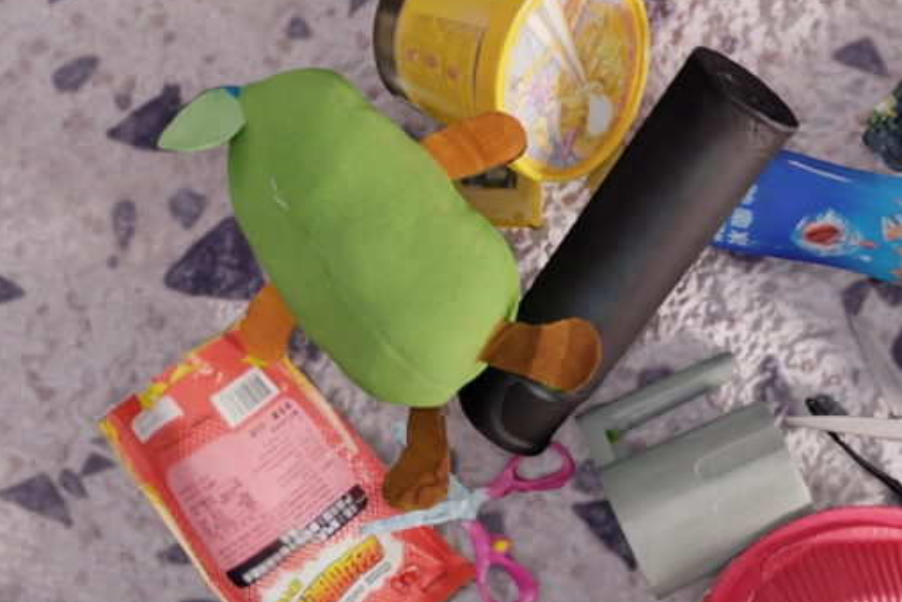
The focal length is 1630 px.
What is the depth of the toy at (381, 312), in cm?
86.4
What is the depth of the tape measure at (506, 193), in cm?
94.9
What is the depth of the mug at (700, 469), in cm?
93.6
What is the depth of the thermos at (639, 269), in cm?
89.0
